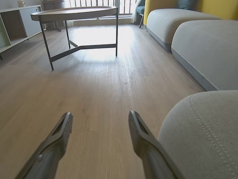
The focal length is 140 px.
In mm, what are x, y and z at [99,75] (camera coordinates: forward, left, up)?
(1157, 161, 114)

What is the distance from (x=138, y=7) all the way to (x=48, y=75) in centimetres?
247.1

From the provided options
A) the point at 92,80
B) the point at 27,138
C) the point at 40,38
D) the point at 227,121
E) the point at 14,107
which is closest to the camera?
the point at 227,121

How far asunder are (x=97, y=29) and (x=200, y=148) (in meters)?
2.793

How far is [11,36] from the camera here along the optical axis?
1.642 metres

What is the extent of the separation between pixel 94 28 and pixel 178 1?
1460mm

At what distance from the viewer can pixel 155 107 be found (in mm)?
837

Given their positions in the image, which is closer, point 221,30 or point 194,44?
point 221,30

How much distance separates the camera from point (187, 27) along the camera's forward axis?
114.8 cm

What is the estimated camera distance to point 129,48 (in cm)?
170.5

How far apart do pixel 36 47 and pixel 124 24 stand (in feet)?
6.286

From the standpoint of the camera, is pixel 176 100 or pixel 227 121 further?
pixel 176 100

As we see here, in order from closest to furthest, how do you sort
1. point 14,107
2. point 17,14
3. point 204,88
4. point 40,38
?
point 14,107, point 204,88, point 17,14, point 40,38

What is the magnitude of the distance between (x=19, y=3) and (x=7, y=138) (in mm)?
2141

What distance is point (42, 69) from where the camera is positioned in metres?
1.262

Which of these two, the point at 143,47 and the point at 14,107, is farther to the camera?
the point at 143,47

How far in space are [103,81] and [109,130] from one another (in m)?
0.487

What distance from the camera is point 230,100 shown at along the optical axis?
317 mm

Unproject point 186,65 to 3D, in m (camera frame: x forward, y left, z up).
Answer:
(1.128, -0.503, 0.181)

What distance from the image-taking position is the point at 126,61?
4.543ft

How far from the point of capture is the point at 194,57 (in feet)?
3.353

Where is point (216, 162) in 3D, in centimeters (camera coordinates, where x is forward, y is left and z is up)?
(23.4, -15.1, -11.4)

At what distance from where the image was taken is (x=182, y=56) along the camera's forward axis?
1.190 m
